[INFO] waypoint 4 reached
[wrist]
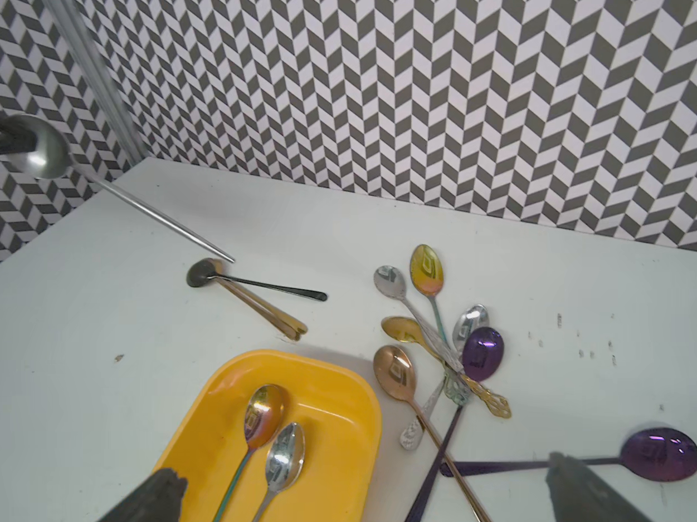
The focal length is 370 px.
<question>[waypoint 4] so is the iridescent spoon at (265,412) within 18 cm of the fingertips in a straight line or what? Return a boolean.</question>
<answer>False</answer>
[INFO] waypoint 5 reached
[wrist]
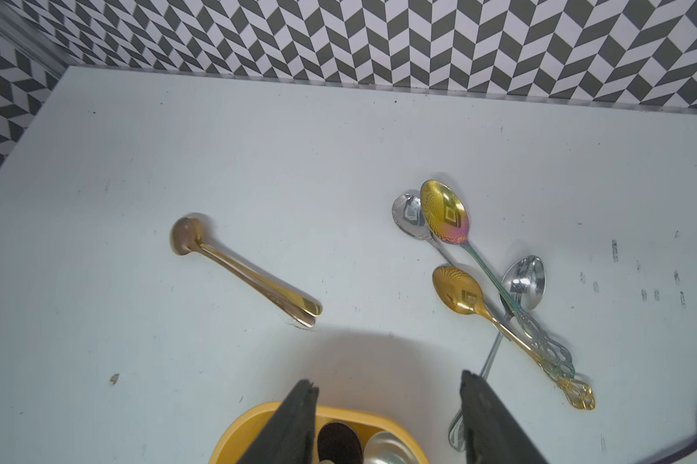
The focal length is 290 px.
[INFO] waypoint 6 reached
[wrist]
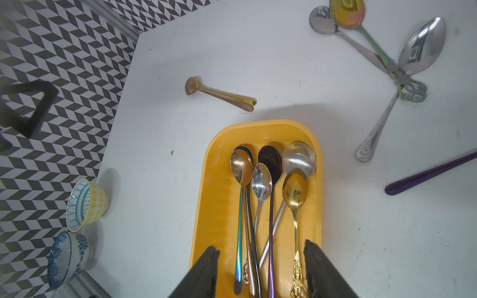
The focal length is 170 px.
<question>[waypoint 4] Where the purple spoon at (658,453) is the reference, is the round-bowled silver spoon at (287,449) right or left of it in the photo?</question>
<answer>left</answer>
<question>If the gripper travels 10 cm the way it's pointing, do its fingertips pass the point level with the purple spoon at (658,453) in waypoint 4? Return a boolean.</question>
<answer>False</answer>
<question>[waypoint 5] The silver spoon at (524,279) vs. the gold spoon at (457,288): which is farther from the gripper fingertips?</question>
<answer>silver spoon</answer>
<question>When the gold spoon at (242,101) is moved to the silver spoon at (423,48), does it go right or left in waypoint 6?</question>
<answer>right</answer>
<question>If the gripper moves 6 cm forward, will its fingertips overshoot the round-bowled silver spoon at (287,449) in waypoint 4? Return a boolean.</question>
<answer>False</answer>
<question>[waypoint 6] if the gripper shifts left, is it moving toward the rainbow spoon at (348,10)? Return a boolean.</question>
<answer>False</answer>
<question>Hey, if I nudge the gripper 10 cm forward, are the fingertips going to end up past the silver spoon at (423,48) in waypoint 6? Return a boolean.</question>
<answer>False</answer>
